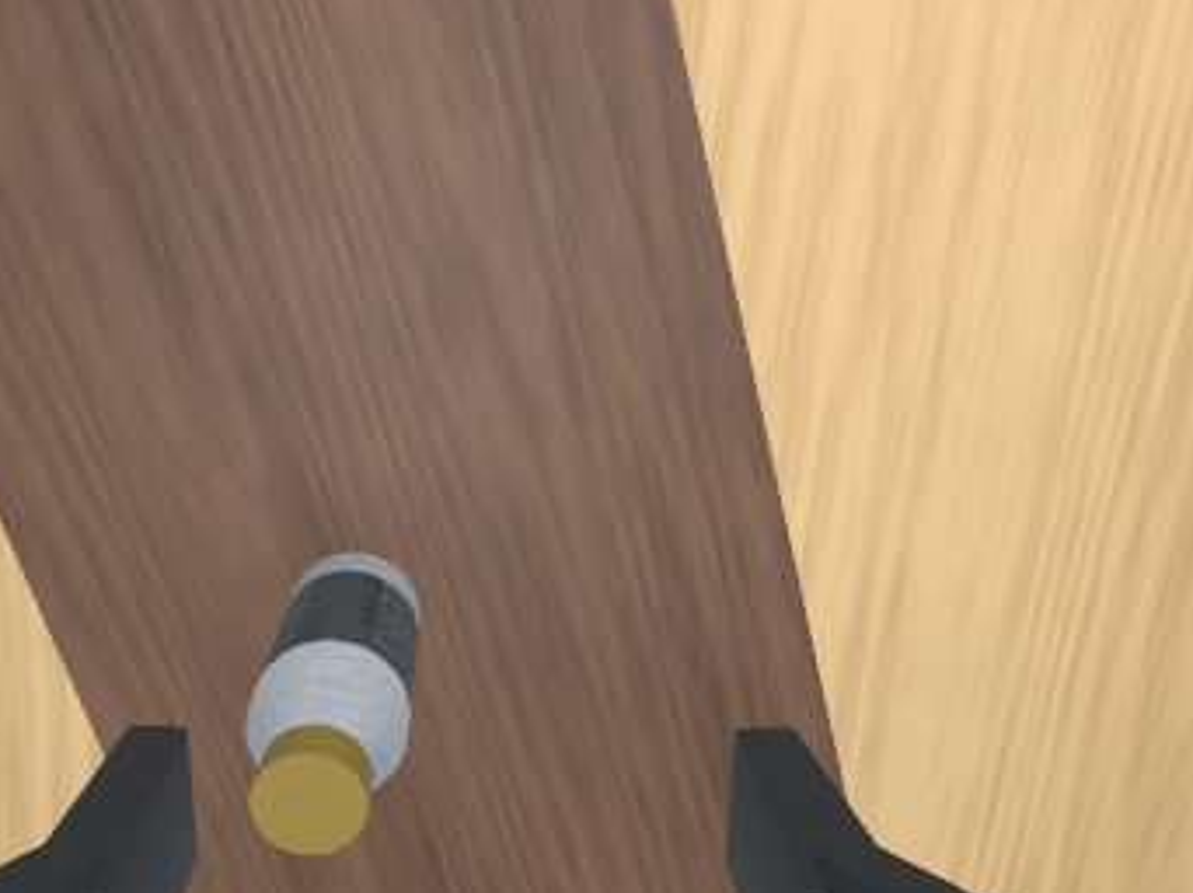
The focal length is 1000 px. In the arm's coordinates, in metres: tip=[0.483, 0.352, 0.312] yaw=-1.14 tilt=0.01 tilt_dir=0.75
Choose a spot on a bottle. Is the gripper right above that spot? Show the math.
Bottle: at (333, 702)
Going straight down, the gripper lands at: (467, 377)
Gap right in the picture ≈ -0.035 m
Gap up in the picture ≈ -0.070 m
Picture right, in the arm's axes = (cos(yaw), sin(yaw)) = (cos(-1.14), sin(-1.14)) = (0.418, -0.909)
Picture up, in the arm's axes = (-sin(yaw), cos(yaw)) = (0.909, 0.418)
Move = gap right × picture right + gap up × picture up = -0.035 × (0.418, -0.909) + (-0.070) × (0.909, 0.418) = (-0.078, 0.003) m
Goal = tip + move = (0.483, 0.352) + (-0.078, 0.003) = (0.405, 0.355) m
Length of the move = √((-0.078)² + 0.003²) = 0.078 m
Lined up (within 0.02 m)? 0.078 ≥ 0.02, so no
